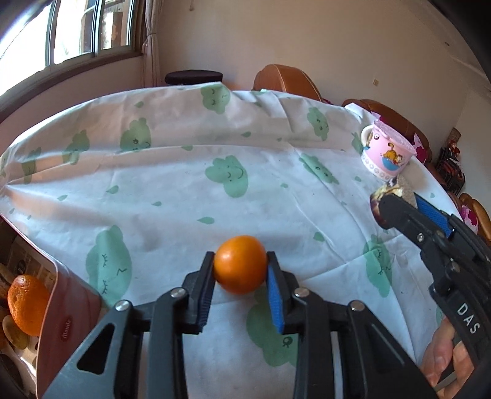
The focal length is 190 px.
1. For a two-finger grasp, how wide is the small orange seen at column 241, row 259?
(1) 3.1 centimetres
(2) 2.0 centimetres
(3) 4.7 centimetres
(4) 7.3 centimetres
(1) 3.1 centimetres
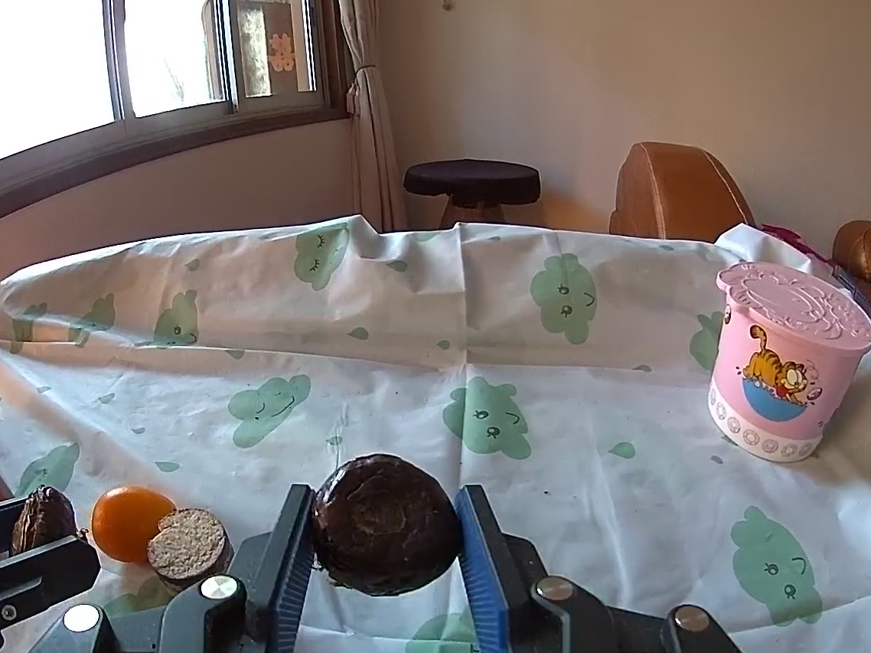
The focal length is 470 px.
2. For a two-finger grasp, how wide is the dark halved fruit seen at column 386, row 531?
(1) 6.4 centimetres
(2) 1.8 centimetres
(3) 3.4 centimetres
(3) 3.4 centimetres
